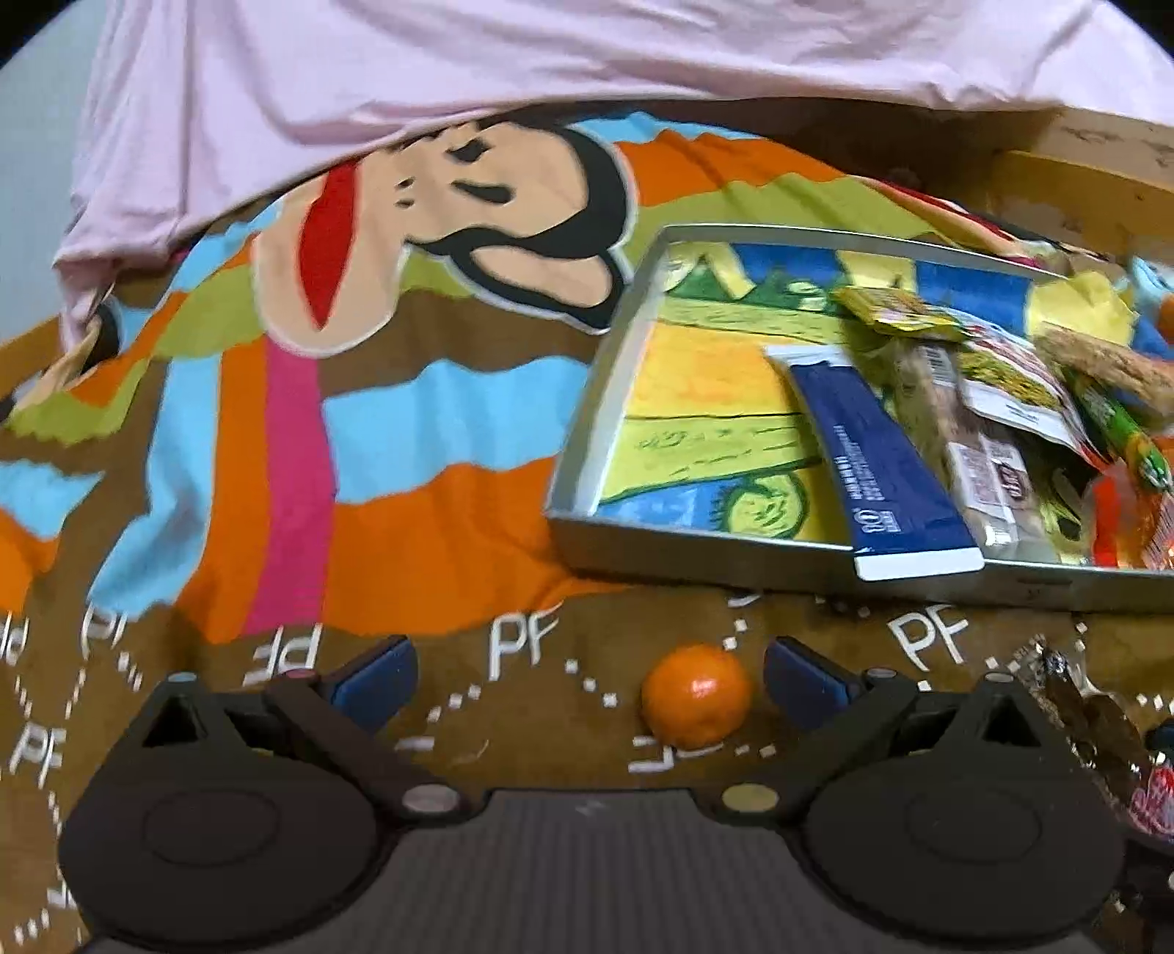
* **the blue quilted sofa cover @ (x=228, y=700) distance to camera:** not visible
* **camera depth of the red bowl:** not visible
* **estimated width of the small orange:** 34 mm
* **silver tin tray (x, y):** (x=664, y=553)
